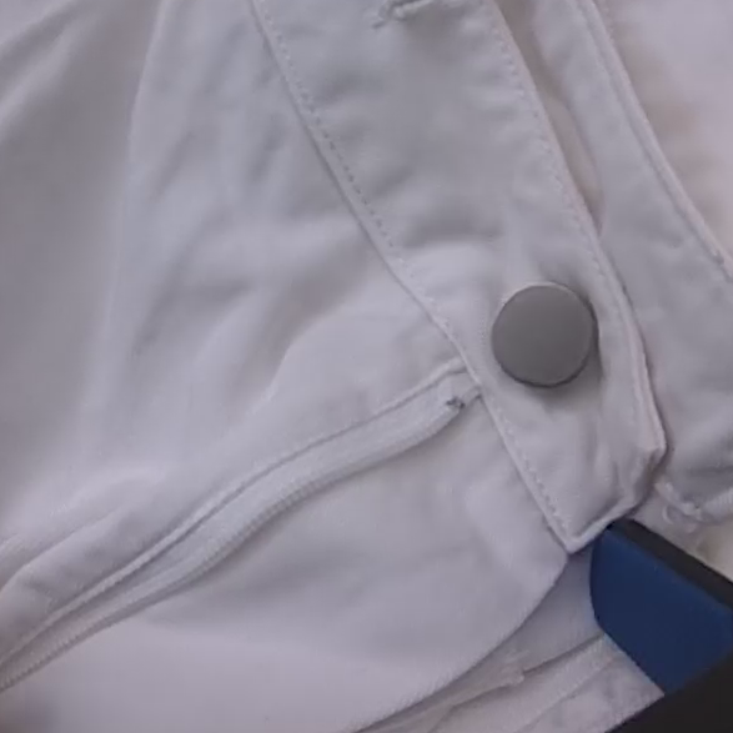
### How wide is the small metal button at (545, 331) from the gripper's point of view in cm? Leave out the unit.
1.5

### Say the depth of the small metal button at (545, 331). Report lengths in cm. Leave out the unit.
12.8

